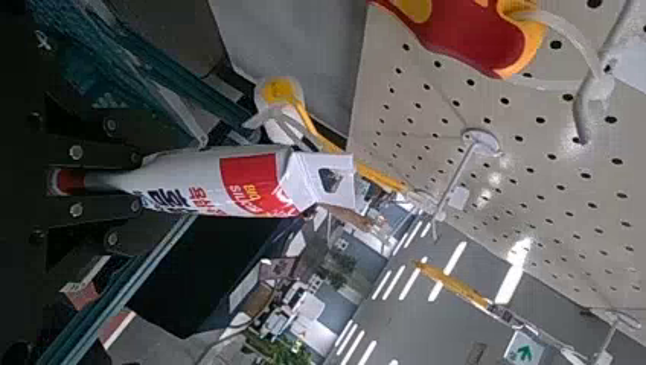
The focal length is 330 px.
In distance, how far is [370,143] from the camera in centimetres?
43.7

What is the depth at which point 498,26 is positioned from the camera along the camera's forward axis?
115 millimetres

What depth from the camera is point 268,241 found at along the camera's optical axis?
159.4cm

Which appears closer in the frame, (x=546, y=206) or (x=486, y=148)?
(x=486, y=148)

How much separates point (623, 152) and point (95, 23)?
1.190 feet

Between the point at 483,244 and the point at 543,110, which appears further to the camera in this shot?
the point at 483,244

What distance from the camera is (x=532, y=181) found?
0.997 ft

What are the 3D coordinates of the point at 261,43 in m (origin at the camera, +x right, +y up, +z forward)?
(-0.089, 0.199, 0.457)

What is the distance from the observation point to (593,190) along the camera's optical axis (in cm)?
26.8

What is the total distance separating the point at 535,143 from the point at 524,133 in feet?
0.04

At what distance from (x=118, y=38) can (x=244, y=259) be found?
55.40 inches

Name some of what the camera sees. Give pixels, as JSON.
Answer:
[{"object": "tube", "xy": [229, 183]}]

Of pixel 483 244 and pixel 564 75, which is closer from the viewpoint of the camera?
pixel 564 75

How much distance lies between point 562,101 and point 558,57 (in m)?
0.04

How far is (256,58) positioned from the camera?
0.50m

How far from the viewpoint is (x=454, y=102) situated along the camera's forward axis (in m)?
0.28

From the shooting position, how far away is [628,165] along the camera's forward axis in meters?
0.23

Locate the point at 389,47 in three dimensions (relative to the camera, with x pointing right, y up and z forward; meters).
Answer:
(0.054, 0.117, 0.277)
